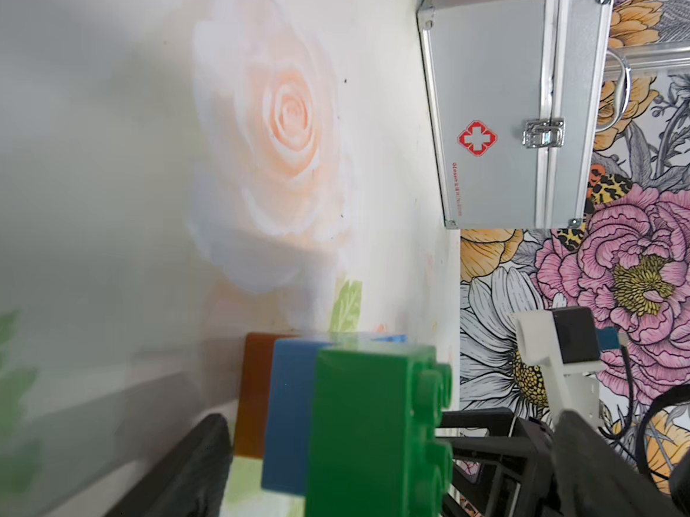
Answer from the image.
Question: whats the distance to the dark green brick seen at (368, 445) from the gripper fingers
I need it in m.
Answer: about 0.030 meters

